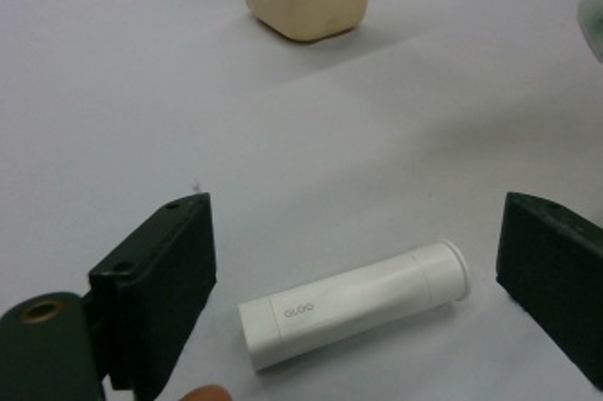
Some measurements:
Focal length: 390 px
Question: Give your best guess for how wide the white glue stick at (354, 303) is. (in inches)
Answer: 0.8

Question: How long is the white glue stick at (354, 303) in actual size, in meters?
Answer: 0.086

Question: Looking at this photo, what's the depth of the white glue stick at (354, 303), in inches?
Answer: 5.4

